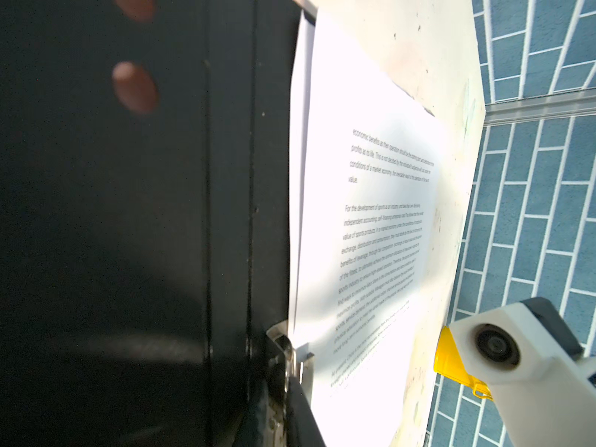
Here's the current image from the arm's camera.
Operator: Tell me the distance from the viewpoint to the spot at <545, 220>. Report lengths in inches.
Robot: 21.9
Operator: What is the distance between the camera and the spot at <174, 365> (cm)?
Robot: 6.1
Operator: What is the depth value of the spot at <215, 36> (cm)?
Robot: 6.4
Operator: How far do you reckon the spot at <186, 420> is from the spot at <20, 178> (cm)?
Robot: 6.8
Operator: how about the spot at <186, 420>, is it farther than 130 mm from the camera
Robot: No.
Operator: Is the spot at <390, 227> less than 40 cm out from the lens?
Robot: Yes.
